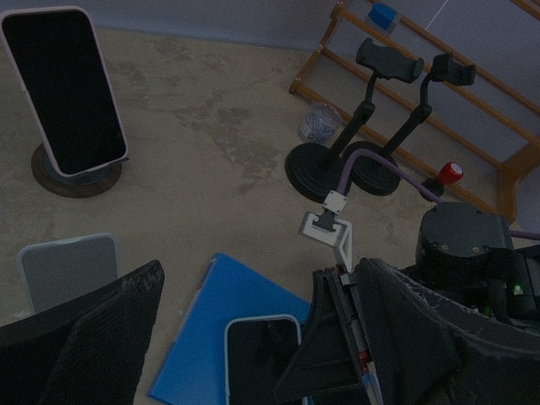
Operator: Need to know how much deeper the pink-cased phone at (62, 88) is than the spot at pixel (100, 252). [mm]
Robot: 59 mm
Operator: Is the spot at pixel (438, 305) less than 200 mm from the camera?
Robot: Yes
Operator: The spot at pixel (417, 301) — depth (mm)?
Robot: 98 mm
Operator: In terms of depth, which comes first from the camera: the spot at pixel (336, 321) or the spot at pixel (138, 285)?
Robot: The spot at pixel (138, 285)
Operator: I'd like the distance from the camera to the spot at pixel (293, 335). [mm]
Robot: 396 mm
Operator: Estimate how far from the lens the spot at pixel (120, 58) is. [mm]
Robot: 567 mm
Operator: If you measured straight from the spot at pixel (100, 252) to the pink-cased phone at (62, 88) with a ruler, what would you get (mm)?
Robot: 166 mm
